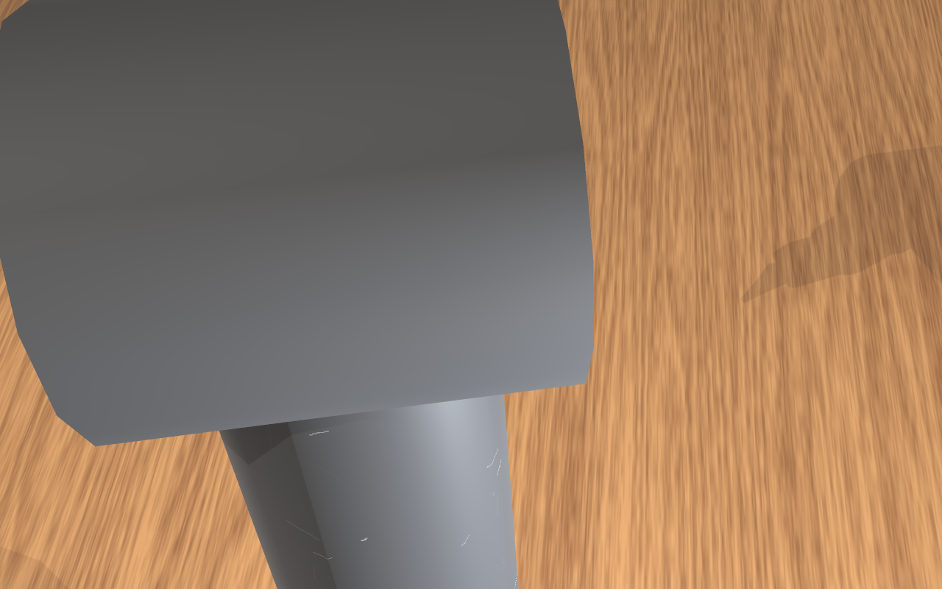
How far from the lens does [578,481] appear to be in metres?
1.451

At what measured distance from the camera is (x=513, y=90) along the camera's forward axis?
0.686 feet

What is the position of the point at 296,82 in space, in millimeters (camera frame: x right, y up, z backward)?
(-34, 41, -209)

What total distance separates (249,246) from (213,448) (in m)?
1.358

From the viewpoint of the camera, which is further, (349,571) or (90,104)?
(349,571)

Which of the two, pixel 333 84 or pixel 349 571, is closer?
pixel 333 84

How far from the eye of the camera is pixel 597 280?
64.99 inches

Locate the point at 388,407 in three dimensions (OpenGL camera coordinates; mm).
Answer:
(-19, -26, -248)

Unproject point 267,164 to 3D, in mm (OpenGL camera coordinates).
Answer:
(-39, 25, -206)

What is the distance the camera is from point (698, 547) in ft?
4.546

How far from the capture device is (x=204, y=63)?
21.1 centimetres

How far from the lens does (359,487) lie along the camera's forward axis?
0.273 m

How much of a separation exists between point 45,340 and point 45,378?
1.0 centimetres

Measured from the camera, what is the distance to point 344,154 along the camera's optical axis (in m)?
0.207

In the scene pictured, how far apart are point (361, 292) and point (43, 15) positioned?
0.088 metres

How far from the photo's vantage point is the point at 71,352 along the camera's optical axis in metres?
0.215

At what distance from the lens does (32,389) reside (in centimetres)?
158.6

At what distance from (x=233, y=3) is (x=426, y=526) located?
0.479 feet

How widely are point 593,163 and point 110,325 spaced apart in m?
1.625

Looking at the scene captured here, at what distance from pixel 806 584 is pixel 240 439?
1220 millimetres
